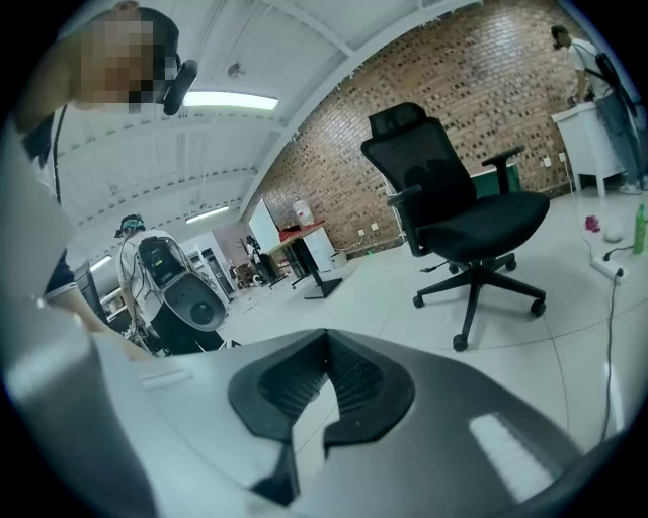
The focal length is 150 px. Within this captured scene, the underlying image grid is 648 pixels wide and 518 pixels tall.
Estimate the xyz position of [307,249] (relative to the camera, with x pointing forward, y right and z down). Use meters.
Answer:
(2.675, -0.353, -0.102)

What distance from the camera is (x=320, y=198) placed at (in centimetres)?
247.7

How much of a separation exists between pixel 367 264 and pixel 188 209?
4.422 meters

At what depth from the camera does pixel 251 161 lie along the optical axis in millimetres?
2949

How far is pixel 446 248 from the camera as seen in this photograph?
391 mm

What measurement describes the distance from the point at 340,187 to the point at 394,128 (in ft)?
5.016

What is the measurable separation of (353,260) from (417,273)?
1377 mm

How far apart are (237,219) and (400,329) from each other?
17.609ft

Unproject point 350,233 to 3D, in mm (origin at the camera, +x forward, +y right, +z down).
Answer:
(2406, 371, -349)

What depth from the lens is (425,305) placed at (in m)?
0.783

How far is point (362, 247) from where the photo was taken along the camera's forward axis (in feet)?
7.790

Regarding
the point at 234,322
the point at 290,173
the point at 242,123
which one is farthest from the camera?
the point at 290,173

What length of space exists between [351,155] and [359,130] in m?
0.349

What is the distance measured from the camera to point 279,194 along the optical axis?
9.964ft

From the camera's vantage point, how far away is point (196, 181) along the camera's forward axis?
91.98 inches

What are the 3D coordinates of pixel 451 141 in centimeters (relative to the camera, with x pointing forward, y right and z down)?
(111.9, 129.1, -119.4)

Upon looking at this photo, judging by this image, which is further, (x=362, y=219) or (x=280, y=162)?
(x=280, y=162)

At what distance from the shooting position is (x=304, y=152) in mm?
2244

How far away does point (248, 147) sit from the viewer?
2.467m

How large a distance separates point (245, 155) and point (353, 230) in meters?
2.717

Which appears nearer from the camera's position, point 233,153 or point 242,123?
point 242,123

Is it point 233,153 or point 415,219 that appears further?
point 233,153

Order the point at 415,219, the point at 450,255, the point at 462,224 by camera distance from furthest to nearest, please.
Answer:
the point at 415,219 → the point at 462,224 → the point at 450,255
